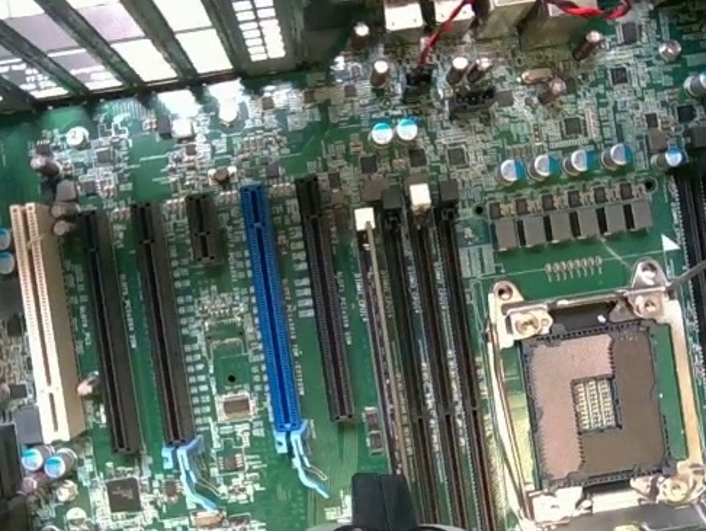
Prompt: Kindly provide the distance between the spot at pixel <464, 40> and the spot at pixel <99, 310>. Use inches.
Response: A straight line from the spot at pixel <464, 40> to the spot at pixel <99, 310> would be 6.8 inches long.

Prompt: Kindly provide the distance between the spot at pixel <169, 3> and the spot at pixel <551, 518>. Use inches.
Response: A straight line from the spot at pixel <169, 3> to the spot at pixel <551, 518> would be 8.6 inches long.

Prompt: Kindly provide the distance between the spot at pixel <138, 77> and the spot at pixel <308, 120>. Use inches.
Response: A straight line from the spot at pixel <138, 77> to the spot at pixel <308, 120> would be 2.5 inches long.

